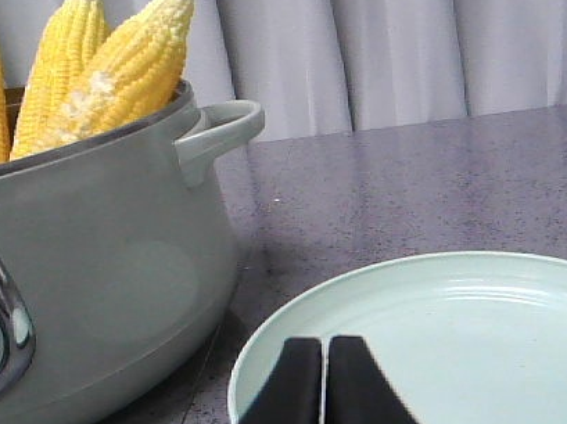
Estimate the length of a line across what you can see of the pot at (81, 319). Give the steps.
Actual span ≈ 11.8 cm
Endpoints: (23, 159), (114, 409)
Span in pixels = √((114 − 23)² + (409 − 159)²) = 266 px
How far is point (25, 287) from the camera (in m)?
0.270
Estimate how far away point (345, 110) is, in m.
0.777
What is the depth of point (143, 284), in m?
0.305
